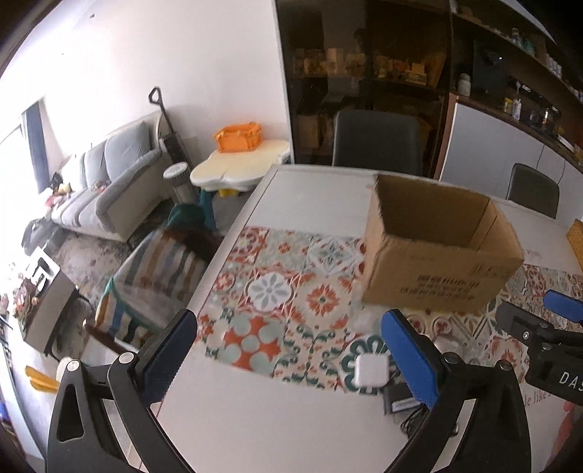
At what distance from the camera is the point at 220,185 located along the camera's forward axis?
1.223 meters

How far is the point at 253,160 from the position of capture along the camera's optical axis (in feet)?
4.237

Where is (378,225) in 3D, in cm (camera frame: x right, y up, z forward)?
(10.9, 2.6, 25.6)

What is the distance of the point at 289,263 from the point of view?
41.5cm

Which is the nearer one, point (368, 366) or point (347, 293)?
point (368, 366)

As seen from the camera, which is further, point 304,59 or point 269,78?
point 269,78

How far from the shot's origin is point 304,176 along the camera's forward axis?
2.041ft

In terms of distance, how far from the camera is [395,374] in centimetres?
25.6

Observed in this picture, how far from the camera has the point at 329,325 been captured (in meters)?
0.325

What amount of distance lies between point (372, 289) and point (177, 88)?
1.978 meters

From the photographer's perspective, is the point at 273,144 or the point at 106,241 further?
the point at 106,241

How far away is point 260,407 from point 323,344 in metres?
0.130

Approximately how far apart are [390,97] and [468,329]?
1.186 m

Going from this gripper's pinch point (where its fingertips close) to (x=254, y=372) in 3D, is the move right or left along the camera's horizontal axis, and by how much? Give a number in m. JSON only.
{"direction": "left", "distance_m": 0.049}

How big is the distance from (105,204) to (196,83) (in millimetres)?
1127

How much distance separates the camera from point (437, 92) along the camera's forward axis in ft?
2.417

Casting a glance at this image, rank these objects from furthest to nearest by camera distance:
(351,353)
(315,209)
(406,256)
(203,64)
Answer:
1. (203,64)
2. (315,209)
3. (351,353)
4. (406,256)

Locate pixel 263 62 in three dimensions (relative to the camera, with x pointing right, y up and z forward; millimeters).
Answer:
(-170, 1227, 1105)

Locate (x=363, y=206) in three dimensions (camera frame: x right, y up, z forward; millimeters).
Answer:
(177, 97, 508)

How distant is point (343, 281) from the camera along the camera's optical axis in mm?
377

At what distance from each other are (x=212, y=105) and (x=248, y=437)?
1880 millimetres

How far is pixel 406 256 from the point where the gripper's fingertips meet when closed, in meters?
0.172

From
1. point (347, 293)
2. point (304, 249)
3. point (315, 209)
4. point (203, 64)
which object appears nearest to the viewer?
point (347, 293)

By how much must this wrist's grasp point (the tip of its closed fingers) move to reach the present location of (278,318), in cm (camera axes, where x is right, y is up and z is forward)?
(-1.7, -7.8, 21.2)

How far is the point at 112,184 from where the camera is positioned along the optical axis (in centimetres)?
119.8

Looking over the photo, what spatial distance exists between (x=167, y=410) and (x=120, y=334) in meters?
0.170

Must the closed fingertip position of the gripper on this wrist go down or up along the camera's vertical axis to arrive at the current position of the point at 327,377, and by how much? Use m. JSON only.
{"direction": "down", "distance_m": 0.146}
